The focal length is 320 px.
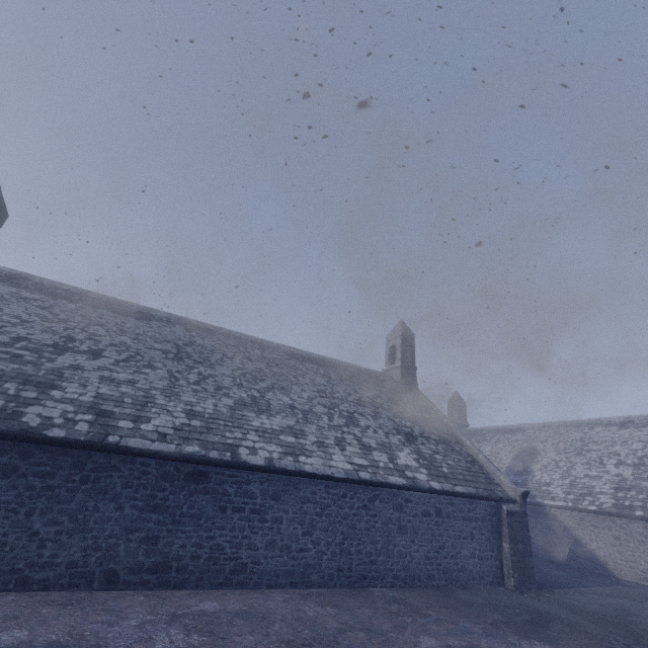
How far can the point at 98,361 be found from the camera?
10.5m

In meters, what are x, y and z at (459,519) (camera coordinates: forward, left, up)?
(11.76, -4.91, -7.11)

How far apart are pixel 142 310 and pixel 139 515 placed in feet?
32.8

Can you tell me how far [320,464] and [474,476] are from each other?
289 inches

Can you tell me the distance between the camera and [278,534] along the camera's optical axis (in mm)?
8969

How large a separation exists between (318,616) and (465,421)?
32260 mm

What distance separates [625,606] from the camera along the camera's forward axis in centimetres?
1110

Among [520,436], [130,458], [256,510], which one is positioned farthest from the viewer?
[520,436]

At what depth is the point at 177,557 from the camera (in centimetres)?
782

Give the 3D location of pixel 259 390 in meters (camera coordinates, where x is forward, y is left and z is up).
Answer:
(12.73, 2.53, -2.60)

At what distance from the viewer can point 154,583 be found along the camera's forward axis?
7473 millimetres

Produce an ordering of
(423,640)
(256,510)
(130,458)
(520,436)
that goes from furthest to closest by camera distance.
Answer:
(520,436)
(256,510)
(130,458)
(423,640)

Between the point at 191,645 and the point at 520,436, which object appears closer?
the point at 191,645

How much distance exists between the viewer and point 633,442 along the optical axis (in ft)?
67.1

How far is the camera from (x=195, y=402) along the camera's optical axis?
34.5ft

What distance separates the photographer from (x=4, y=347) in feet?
30.8

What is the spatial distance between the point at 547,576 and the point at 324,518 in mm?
12065

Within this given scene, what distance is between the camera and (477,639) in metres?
7.09

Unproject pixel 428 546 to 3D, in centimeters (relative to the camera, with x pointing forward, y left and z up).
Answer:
(1088, -352, -746)

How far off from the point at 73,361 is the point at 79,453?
11.7 ft

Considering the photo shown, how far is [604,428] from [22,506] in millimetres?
31159

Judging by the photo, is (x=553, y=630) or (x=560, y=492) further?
(x=560, y=492)

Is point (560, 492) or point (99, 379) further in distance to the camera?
point (560, 492)
